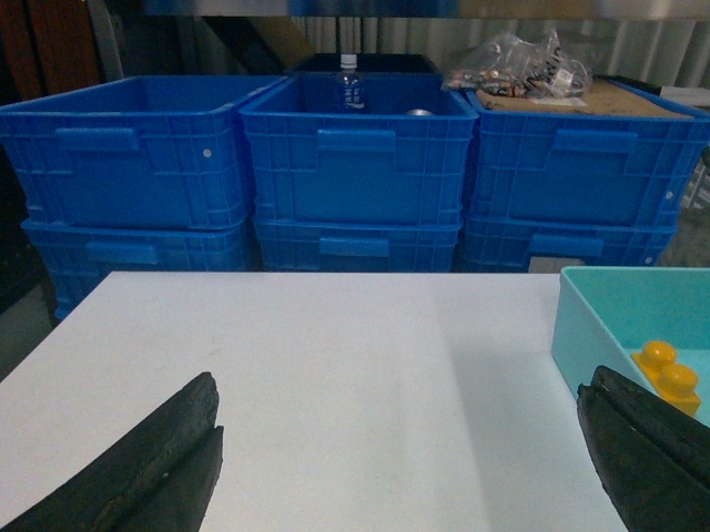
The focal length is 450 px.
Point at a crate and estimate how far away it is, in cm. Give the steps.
Position in the image: (146, 152)
Endpoints: (8, 152), (250, 152)
Apparent span = 250 - 8 = 242 px
Actual span ≈ 31.1 cm
Depth = focal length · actual span / apparent span = 450 · 31.1 / 242 = 57.8 cm
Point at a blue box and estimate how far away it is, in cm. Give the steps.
Position in the image: (292, 246)
Endpoints: (261, 244), (453, 251)
Apparent span = √((453 - 261)² + (251 - 244)²) = 192 px
Actual span ≈ 29.2 cm
Depth = focal length · actual span / apparent span = 450 · 29.2 / 192 = 68.4 cm
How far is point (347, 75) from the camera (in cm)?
86.3
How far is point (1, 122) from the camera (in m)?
0.560
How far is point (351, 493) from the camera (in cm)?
34.4
